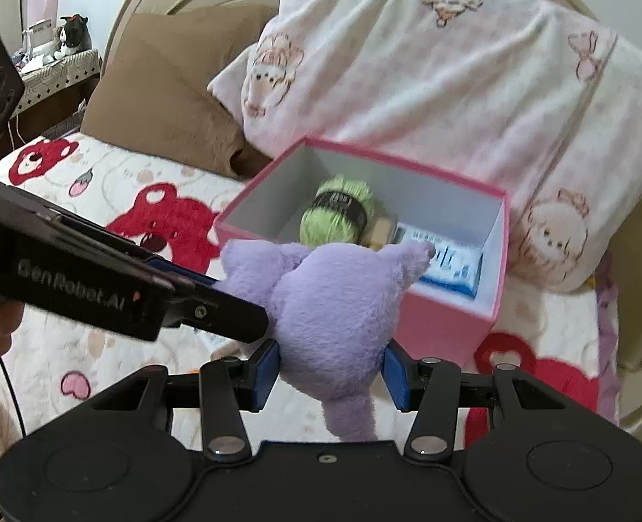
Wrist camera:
**How do pixel 601,295 and pixel 159,20 compare, which is closer to the camera?**
Pixel 601,295

**How far away from the viewer does pixel 359,415 sit? I need it in mm.**
131 mm

**Tell me the distance between the camera and pixel 362,3. I need it in mm.**
363 mm

**Can you estimate how far pixel 159,20 is from pixel 359,415? I need it in mm.**
916 mm

**Range to pixel 520,457? I need it in mm.**
46 mm

**Determine the distance from pixel 497,446 to pixel 601,295. I need it in mm.**
500 mm

**How far does the camera sit from pixel 219,424? I need it in mm.**
63 mm

